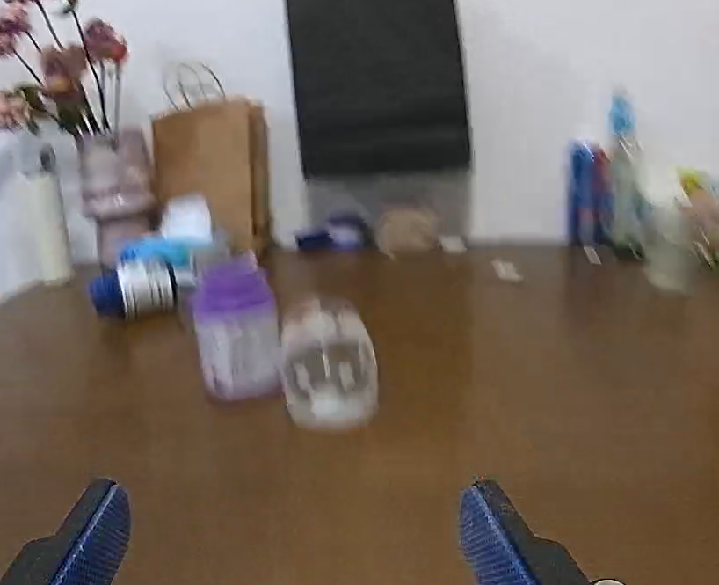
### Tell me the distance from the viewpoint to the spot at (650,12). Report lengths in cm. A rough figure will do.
75 cm

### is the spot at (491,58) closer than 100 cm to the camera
yes

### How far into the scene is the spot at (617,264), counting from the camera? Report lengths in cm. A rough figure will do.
75 cm

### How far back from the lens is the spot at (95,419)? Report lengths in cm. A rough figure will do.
37 cm

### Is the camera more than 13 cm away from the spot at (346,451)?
yes

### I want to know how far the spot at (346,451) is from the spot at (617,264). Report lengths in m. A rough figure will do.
0.59 m

